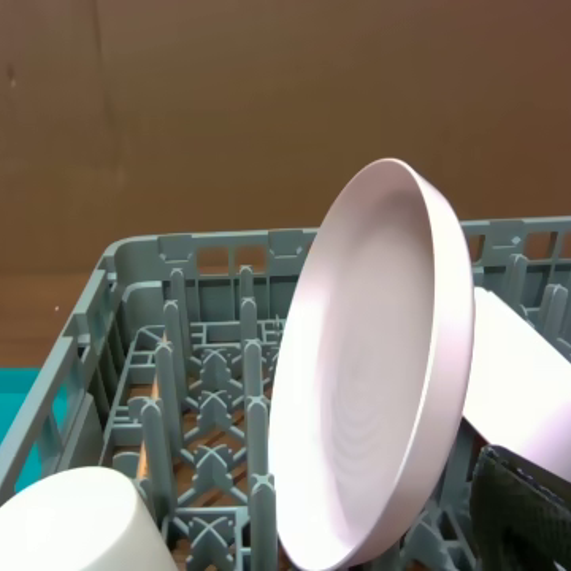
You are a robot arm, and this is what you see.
In order to align with the pale pink plate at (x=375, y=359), should the arm translate left or right? Answer in JSON.
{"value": "right"}
how far away is the pale pink plate from the camera in this shot
Measure in inches. Answer in JSON.
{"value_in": 10.0}
